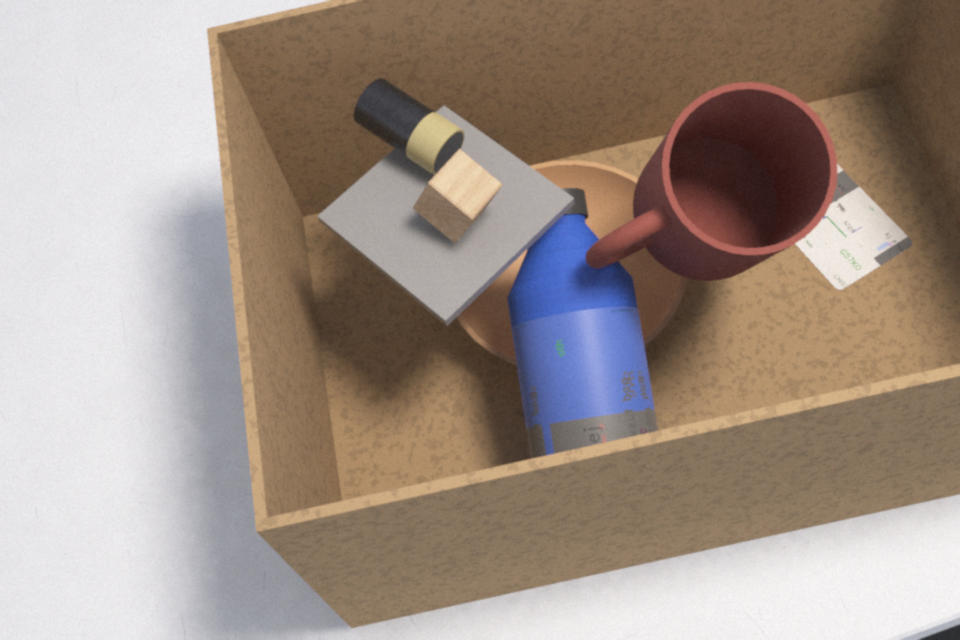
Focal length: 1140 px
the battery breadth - 2.5 cm
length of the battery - 5.3 cm
